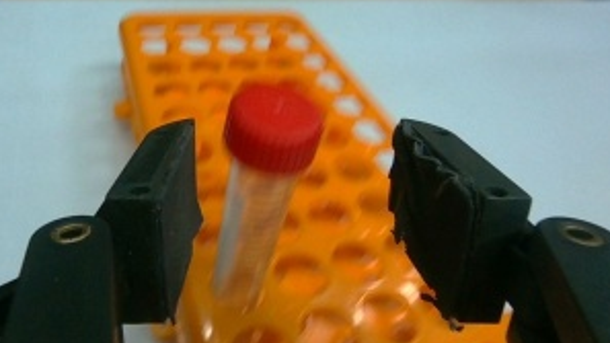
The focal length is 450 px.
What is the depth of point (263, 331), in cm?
13.6
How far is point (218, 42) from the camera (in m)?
0.273
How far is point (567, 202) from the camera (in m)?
0.277
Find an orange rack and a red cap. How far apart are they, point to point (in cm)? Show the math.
Orange rack: at (339, 327), depth ≈ 14.1 cm
Red cap: at (274, 124), depth ≈ 9.1 cm
Offset in the image plane ≈ 6.7 cm
Depth offset = 14.1 − 9.1 = 5.0 cm
Straight-line distance = √(offset in the image plane² + depth offset²) = √(6.7² + 5.0²) = 8.4 cm
